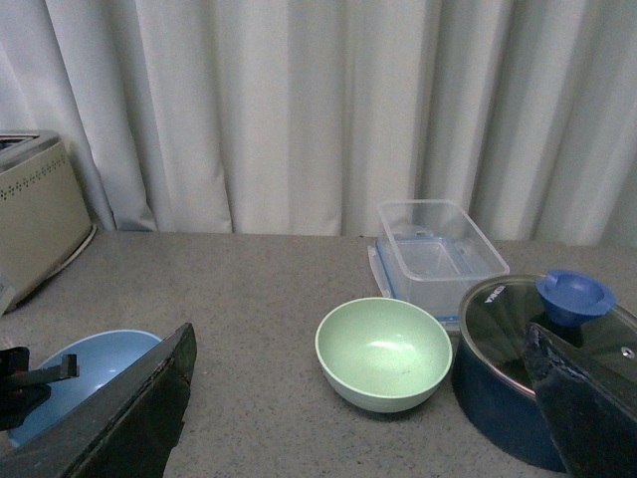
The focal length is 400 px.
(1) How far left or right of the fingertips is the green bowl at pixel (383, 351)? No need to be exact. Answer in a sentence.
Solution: Compared with the fingertips, the green bowl at pixel (383, 351) sits off to the side by 6 cm right.
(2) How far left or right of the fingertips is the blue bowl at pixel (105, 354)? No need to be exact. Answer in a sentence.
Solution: Compared with the fingertips, the blue bowl at pixel (105, 354) sits off to the side by 23 cm left.
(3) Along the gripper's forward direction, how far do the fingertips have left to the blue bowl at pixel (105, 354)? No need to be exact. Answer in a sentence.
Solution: Moving straight along its axis, the tool tip reaches the level of the blue bowl at pixel (105, 354) after 22 cm.
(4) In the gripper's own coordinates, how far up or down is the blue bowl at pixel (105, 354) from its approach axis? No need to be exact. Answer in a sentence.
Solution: For the arm to point straight at the blue bowl at pixel (105, 354), its up/down shift in the tool frame is 23 cm down.
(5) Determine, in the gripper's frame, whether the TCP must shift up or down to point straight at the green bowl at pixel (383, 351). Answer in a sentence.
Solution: For pointing at the green bowl at pixel (383, 351), the required vertical shift in the tool frame is down.
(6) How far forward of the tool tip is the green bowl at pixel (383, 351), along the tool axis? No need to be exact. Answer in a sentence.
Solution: The approach depth from the fingertips to the green bowl at pixel (383, 351) is about 25 cm.
